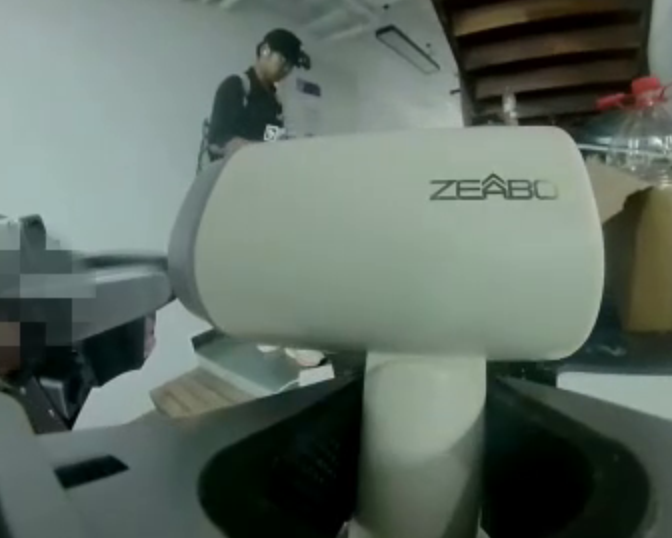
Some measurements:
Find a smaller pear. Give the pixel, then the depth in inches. I can't tell, because I don't see any smaller pear.
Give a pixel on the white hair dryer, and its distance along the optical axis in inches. (393,243), 3 inches
